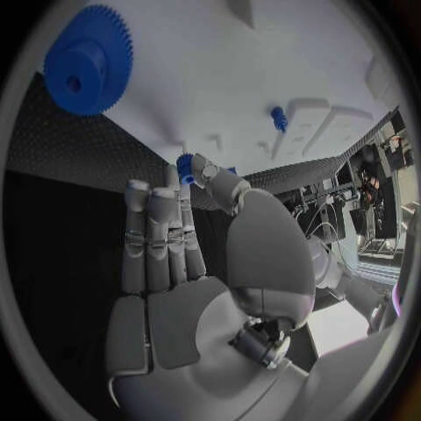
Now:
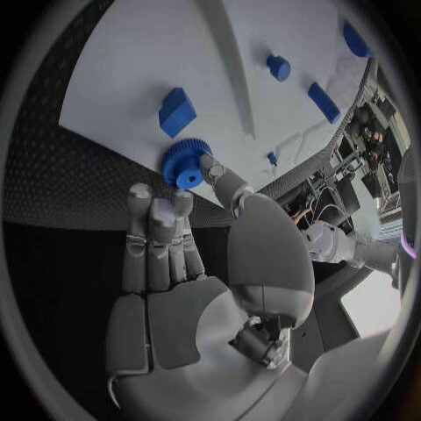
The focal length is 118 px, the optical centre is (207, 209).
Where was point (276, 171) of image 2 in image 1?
[277, 154]
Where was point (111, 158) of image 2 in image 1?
moved
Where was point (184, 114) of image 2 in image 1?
moved
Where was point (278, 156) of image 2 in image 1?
[288, 122]
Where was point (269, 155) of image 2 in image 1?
[275, 111]
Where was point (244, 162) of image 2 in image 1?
[227, 101]
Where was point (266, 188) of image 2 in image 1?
[257, 176]
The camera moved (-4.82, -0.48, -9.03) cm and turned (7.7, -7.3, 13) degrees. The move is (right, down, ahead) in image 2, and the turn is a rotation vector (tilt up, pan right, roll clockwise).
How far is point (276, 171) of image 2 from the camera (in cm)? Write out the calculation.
Match in image 1: (277, 154)
Lens distortion: too large to triangulate
Estimated depth ≈ 25.9 cm
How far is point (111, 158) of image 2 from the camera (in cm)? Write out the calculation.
Match in image 1: it moved, so can't triangulate
Estimated depth ≈ 9.0 cm
